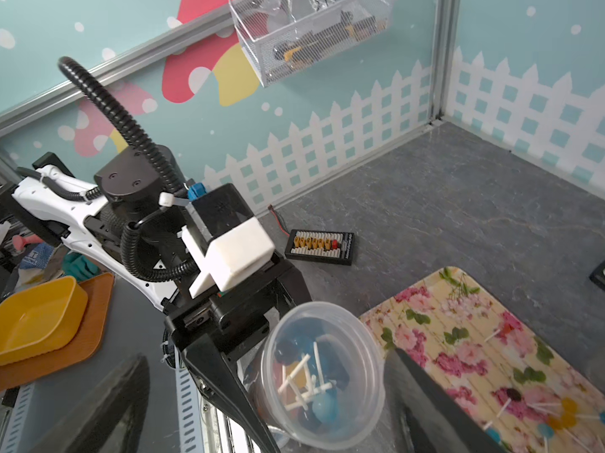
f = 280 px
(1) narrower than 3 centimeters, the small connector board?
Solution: no
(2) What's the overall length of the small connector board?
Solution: Looks like 14.2 centimeters.
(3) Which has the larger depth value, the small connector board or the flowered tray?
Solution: Looks like the small connector board.
